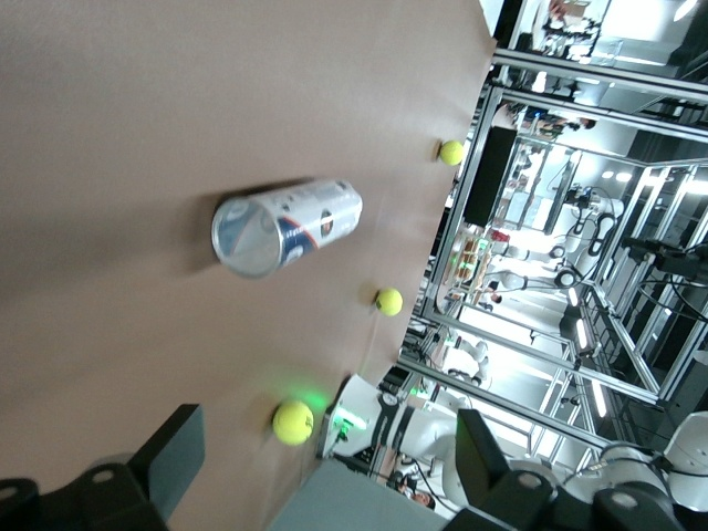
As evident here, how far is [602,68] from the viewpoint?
1.345 metres

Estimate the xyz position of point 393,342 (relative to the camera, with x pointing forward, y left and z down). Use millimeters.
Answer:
(1540, -128, 259)

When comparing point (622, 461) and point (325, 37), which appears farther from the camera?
point (622, 461)

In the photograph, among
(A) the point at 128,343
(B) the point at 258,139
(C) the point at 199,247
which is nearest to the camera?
(A) the point at 128,343

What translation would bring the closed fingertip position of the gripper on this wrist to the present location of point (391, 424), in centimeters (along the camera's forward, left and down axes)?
(85.1, -9.0, 30.3)

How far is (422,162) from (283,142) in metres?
0.652

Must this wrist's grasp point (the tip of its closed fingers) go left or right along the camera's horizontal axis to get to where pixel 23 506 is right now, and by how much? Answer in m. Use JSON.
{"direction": "left", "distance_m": 0.064}

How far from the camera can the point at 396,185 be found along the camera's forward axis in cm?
92.3

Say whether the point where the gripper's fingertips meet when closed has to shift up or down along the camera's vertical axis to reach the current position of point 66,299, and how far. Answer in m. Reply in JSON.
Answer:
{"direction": "up", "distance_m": 0.043}

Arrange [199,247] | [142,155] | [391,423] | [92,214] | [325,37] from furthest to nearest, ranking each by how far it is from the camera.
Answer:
1. [391,423]
2. [325,37]
3. [199,247]
4. [142,155]
5. [92,214]

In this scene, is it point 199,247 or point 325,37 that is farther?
point 325,37

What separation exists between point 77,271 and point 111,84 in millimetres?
123

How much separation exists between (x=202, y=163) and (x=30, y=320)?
0.173 meters

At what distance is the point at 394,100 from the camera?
0.735 m

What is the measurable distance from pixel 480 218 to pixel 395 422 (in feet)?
4.669

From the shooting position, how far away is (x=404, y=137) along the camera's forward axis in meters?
0.858

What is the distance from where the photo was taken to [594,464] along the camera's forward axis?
81.6 cm

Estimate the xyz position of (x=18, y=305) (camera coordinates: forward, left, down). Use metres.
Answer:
(0.257, 0.205, 0.022)

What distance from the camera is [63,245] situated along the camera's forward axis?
27.1 centimetres

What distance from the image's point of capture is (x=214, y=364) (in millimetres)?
485

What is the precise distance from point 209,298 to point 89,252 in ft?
0.508

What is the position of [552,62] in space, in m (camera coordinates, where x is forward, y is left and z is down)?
(1.386, -0.636, -0.677)

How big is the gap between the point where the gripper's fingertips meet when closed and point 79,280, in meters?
0.225

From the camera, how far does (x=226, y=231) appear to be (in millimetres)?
401

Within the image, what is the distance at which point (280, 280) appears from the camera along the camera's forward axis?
569 millimetres

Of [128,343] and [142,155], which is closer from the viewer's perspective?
[142,155]

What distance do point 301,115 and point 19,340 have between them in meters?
0.341
